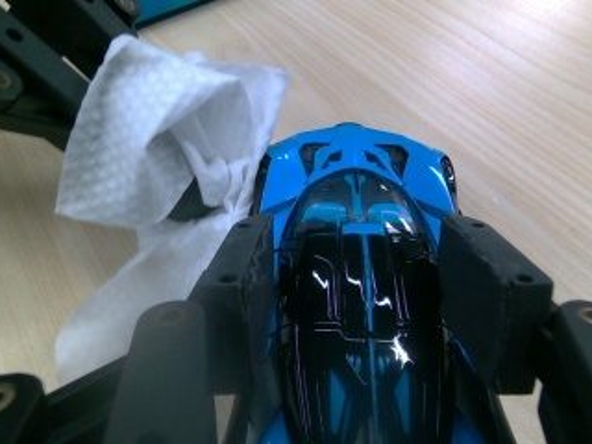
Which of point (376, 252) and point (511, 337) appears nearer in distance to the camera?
point (511, 337)

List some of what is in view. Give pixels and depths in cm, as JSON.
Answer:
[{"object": "wipe", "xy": [160, 130], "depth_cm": 10.9}]

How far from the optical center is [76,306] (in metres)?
0.14

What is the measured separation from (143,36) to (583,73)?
233 millimetres

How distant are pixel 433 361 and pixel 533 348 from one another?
0.02 meters

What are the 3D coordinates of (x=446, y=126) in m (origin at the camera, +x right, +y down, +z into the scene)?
(0.068, -0.043, 0.176)

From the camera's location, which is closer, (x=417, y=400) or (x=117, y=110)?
(x=417, y=400)

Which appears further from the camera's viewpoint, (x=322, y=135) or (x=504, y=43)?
(x=504, y=43)

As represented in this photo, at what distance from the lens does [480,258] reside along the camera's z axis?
0.238 ft

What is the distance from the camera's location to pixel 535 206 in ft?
0.49

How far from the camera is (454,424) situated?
8.5 centimetres

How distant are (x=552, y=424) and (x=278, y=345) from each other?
2.17 inches

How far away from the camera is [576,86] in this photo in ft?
0.62

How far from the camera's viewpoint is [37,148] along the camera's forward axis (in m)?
0.18

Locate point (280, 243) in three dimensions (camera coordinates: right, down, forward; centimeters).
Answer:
(-0.4, 0.6, 10.9)

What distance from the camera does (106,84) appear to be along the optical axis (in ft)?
0.36

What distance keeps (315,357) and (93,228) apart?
0.10m

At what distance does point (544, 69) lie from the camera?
19.6 centimetres
